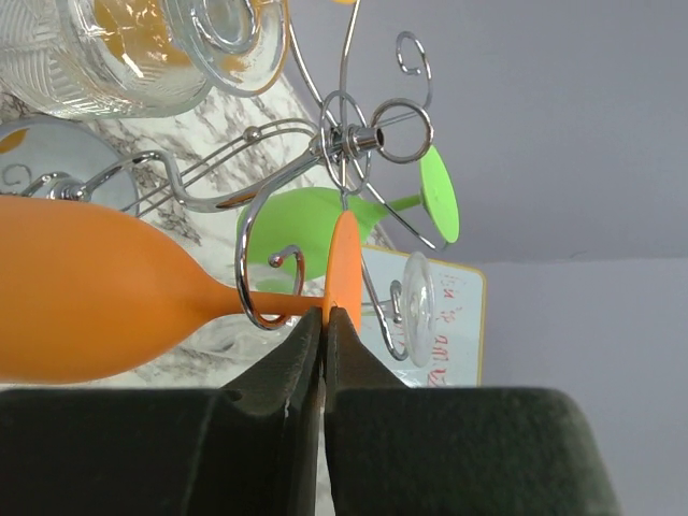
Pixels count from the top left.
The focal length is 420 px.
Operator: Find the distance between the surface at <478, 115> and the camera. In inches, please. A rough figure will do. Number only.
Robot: 26
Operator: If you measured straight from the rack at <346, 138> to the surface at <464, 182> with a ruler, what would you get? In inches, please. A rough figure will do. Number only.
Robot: 25
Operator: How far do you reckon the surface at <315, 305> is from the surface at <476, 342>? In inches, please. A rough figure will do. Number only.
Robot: 28
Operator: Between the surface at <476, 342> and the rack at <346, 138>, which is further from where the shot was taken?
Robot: surface at <476, 342>
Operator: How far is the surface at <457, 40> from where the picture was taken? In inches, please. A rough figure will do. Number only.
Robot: 23
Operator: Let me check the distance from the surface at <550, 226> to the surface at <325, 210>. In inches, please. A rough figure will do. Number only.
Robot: 26
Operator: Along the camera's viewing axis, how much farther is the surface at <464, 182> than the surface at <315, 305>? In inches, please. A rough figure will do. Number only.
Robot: 26
